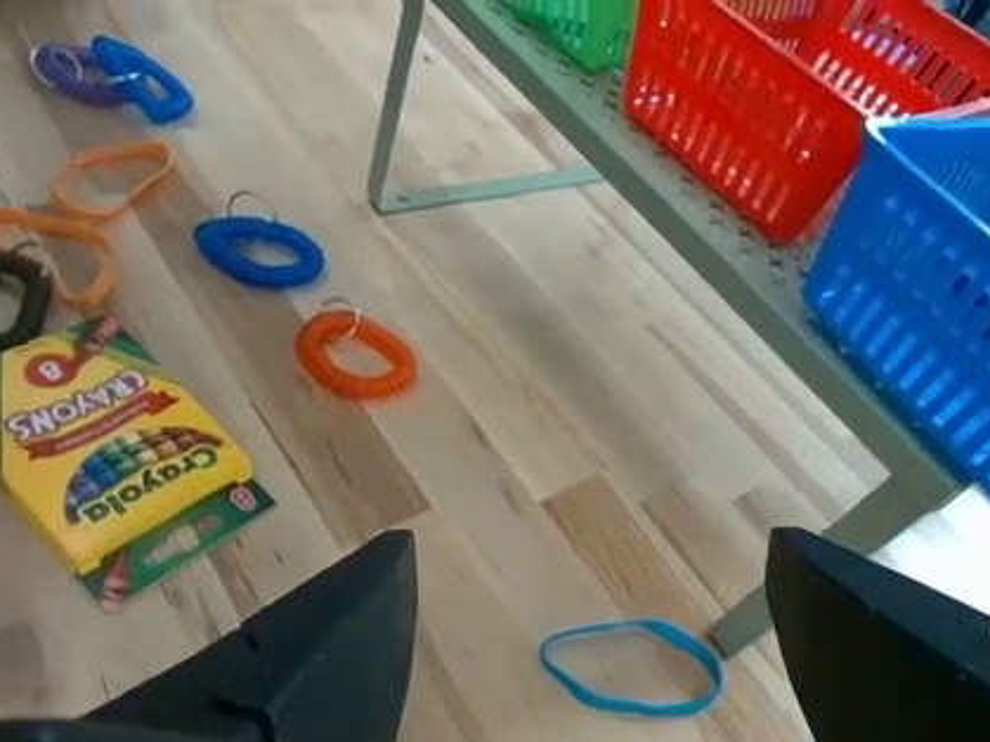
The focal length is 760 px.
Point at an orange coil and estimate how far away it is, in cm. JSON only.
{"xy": [334, 327], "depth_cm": 36.8}
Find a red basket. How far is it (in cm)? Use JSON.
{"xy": [759, 81], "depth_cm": 25.0}
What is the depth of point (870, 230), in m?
0.217
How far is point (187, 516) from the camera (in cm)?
29.0
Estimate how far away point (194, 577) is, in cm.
27.8
